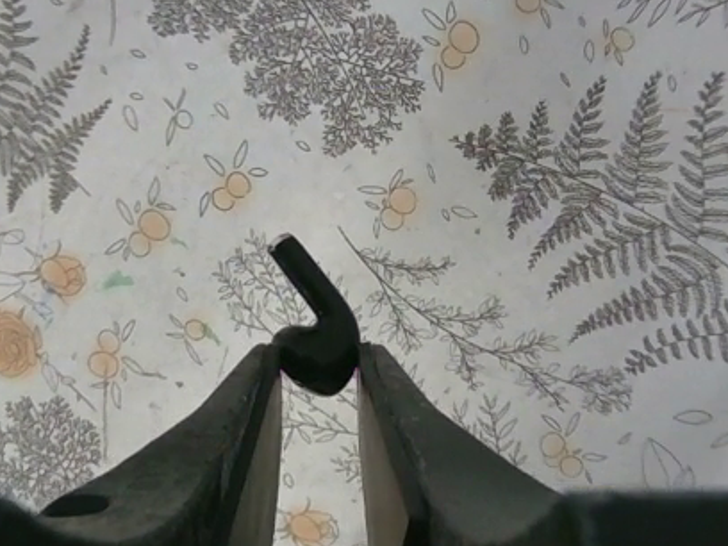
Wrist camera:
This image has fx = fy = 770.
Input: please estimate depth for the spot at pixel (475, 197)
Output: 276mm.
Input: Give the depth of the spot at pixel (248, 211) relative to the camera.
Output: 286mm.
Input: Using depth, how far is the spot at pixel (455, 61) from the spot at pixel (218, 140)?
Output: 90mm.
